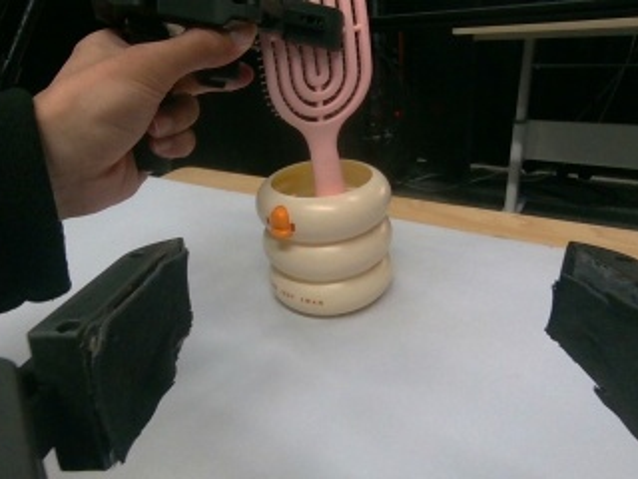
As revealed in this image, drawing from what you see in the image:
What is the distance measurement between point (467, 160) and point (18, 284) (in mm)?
1716

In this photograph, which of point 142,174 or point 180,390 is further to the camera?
point 180,390

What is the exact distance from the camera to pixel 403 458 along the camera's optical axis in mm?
227

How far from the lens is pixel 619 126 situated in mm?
1423

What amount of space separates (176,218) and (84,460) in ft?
1.587

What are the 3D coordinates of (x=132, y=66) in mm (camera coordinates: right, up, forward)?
(-94, 87, 219)

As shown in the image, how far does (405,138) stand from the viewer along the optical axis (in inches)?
80.54

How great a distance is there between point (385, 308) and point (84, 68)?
252mm

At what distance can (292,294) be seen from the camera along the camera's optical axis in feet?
1.088

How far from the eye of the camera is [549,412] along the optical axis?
0.241 meters

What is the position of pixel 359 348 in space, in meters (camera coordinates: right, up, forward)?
(0.029, -0.076, 0.303)

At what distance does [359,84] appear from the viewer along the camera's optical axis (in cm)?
29.0

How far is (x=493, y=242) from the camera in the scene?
0.407 m

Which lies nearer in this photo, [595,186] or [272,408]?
[272,408]

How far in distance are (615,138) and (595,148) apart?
67 mm

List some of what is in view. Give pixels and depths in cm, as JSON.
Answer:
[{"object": "holder", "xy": [329, 240], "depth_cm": 30.1}, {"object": "brush", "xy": [318, 68], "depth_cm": 28.7}]

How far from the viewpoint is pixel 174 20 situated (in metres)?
0.226

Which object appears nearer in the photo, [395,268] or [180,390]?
[180,390]
